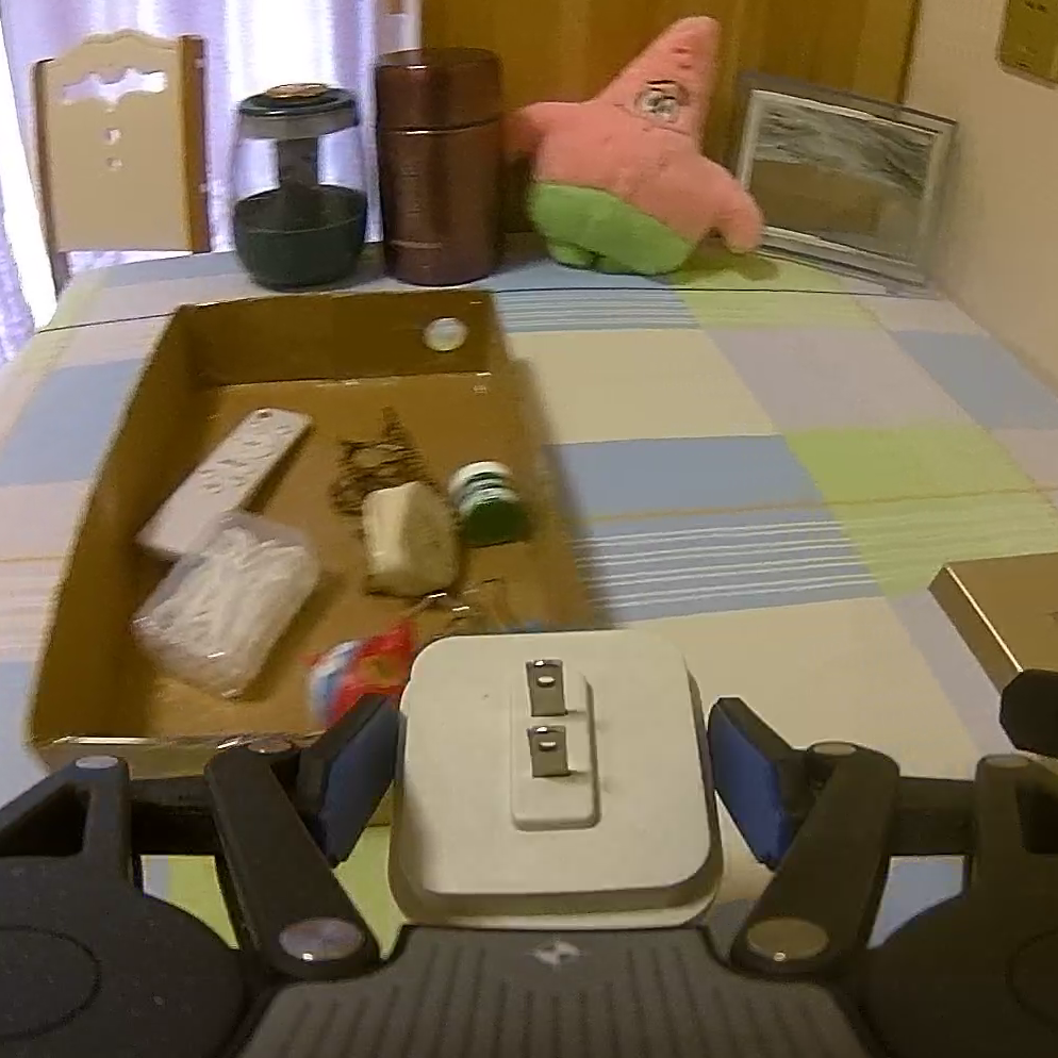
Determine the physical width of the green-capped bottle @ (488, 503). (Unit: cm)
3.5 centimetres
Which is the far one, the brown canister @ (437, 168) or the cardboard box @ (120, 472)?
The brown canister
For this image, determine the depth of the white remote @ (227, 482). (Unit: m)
0.404 metres
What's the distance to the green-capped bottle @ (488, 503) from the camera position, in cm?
39.4 centimetres
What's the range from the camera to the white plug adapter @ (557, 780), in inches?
5.0 inches
